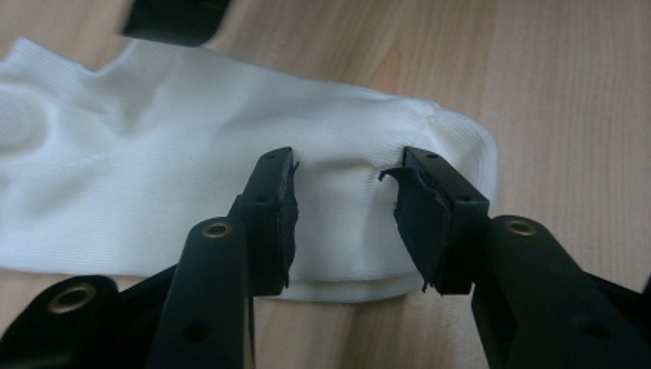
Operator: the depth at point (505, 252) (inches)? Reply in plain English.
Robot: The depth is 2.4 in.
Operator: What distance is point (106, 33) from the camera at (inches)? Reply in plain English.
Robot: Point (106, 33) sits about 6.0 in away.
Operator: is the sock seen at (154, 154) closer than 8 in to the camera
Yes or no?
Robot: yes
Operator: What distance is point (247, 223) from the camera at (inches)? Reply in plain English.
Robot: Its depth is about 2.8 in.
